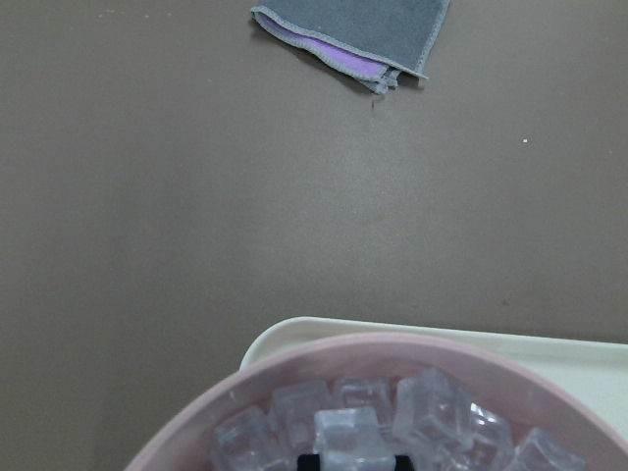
I wonder if the spot at pixel x=51, y=42 is further away from the camera than the spot at pixel x=2, y=242. Return a boolean.

true

In this image, which is closer: the spot at pixel x=255, y=152 or the spot at pixel x=228, y=420?

That would be the spot at pixel x=228, y=420.

Which is more close to camera, the spot at pixel x=307, y=91 or the spot at pixel x=592, y=287?

That's the spot at pixel x=592, y=287.

